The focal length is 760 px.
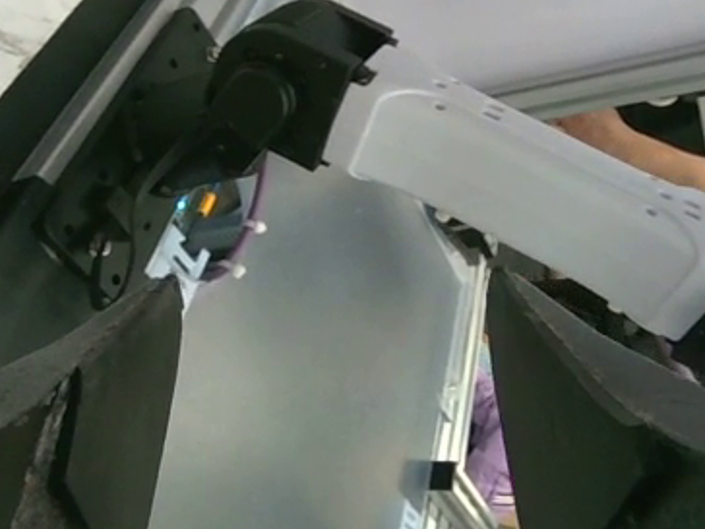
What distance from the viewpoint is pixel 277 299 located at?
558 mm

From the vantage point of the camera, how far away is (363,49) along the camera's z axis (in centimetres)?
37.8

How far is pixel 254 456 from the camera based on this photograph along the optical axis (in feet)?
1.695

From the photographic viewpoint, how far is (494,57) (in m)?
0.723

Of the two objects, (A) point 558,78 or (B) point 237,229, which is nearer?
(B) point 237,229

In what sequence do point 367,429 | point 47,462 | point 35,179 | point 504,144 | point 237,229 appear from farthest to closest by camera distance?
1. point 367,429
2. point 237,229
3. point 35,179
4. point 504,144
5. point 47,462

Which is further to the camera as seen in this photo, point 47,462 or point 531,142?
point 531,142

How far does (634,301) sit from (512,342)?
0.817 ft

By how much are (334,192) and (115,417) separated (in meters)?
0.551

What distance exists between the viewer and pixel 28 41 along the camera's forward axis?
0.379m

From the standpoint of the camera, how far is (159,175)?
0.423 m

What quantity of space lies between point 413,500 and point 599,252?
1.448 feet

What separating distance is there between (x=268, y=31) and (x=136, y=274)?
0.518 feet

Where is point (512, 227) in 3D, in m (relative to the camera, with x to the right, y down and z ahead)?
(0.076, -0.018, 0.361)

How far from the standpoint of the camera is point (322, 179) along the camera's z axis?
636 millimetres

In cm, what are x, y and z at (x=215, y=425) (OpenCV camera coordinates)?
(-8.6, 10.0, 48.4)

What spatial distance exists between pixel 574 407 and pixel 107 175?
357 mm

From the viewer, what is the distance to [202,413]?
1.553 ft

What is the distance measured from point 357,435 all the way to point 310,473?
78 mm

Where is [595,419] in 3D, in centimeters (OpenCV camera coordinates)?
(2.8, 1.8, 8.9)

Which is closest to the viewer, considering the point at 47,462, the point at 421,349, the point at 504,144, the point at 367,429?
the point at 47,462

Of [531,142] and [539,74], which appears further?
[539,74]

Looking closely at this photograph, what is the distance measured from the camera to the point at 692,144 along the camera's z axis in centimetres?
88.9
